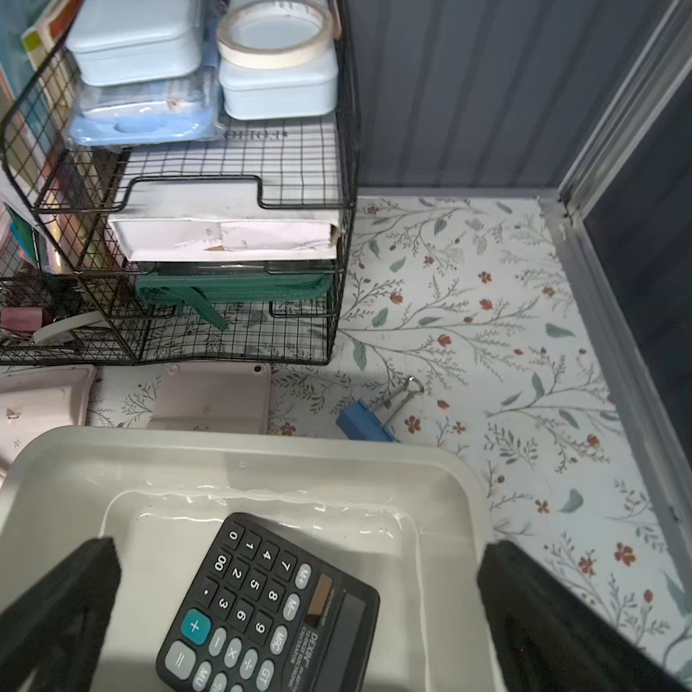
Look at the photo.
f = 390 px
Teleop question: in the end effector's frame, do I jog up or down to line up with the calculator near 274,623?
Down.

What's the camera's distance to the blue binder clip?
38.8 cm.

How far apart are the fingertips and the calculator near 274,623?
25.0 cm.

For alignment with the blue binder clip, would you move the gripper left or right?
Right.

